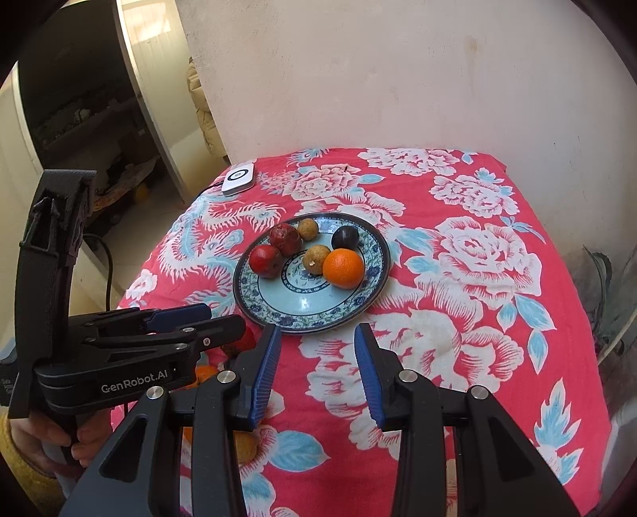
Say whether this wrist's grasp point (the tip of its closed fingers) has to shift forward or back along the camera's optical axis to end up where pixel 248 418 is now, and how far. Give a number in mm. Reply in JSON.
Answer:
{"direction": "back", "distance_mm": 67}

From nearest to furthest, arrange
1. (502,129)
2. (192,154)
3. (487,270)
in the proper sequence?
(487,270) < (502,129) < (192,154)

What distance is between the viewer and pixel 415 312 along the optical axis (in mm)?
181

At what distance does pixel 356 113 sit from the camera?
375 mm

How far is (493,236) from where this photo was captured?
0.719 ft

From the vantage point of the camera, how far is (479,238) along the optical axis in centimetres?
22.2

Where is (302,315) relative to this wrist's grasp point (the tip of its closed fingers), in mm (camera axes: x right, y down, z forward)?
(-15, 3, 69)

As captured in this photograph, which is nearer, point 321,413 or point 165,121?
point 321,413

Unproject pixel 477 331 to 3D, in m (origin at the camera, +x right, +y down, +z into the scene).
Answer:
(0.121, 0.049, 0.156)

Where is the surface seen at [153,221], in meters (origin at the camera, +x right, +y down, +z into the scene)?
(-1.443, -0.404, 1.747)

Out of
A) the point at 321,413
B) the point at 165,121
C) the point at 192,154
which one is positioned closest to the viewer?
the point at 321,413

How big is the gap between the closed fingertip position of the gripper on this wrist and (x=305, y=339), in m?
0.06

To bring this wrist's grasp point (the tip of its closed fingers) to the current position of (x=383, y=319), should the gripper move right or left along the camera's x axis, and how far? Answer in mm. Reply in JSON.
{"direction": "right", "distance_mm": 49}

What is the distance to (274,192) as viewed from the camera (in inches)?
14.33

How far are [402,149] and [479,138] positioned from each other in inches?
6.25

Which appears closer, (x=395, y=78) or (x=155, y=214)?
(x=395, y=78)

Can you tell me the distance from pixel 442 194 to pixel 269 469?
34.6cm

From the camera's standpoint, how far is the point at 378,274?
20.4 cm

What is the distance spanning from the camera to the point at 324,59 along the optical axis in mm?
304

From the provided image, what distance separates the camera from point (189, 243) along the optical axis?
32.1 cm

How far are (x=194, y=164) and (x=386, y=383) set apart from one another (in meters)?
1.72

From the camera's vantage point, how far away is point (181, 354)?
0.09m

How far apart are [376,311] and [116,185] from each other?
321.4 centimetres

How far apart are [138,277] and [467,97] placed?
0.61 m

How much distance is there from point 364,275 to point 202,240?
0.23 m

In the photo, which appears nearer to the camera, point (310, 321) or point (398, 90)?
point (310, 321)

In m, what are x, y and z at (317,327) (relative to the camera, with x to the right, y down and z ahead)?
(-0.001, 0.044, 0.178)
